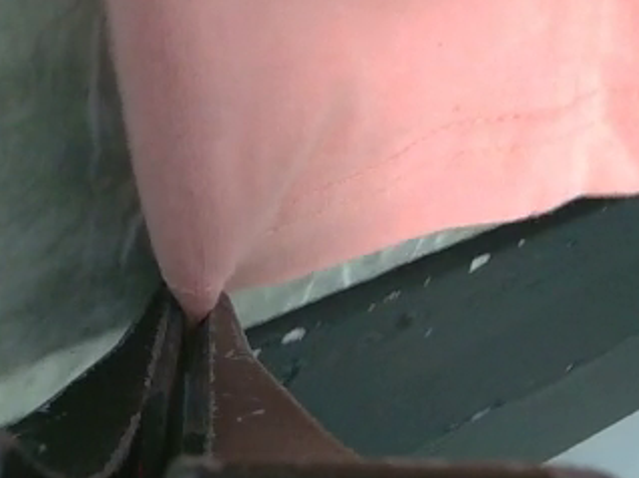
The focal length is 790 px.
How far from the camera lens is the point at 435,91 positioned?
0.504 feet

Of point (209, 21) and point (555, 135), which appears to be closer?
point (209, 21)

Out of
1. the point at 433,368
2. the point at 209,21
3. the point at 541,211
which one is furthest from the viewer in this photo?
the point at 433,368

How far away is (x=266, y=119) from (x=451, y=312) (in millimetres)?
90

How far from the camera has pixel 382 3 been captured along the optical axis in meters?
0.136

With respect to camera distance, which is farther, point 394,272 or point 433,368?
point 433,368

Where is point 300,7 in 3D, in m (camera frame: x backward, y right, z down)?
(-0.128, -0.003, -0.038)

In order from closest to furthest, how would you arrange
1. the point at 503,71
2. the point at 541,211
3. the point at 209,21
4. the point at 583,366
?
1. the point at 209,21
2. the point at 503,71
3. the point at 541,211
4. the point at 583,366

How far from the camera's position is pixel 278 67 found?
13.1cm

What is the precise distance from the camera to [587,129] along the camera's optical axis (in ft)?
0.592

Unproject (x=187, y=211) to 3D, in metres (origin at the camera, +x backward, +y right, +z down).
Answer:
(-0.135, -0.023, -0.005)

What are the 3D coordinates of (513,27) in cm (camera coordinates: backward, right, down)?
(-15.5, 3.7, -4.1)

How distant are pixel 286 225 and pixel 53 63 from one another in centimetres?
5.7

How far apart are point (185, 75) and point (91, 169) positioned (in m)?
0.023

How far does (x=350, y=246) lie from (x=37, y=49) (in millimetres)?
78

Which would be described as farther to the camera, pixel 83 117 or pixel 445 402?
pixel 445 402

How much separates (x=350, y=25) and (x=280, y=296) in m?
0.063

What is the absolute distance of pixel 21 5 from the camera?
0.105 meters

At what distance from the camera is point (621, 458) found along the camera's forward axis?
1.117ft

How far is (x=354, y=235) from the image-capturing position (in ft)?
0.537

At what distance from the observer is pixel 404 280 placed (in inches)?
7.46

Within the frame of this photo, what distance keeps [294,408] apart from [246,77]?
0.060m

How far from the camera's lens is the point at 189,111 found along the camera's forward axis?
125mm
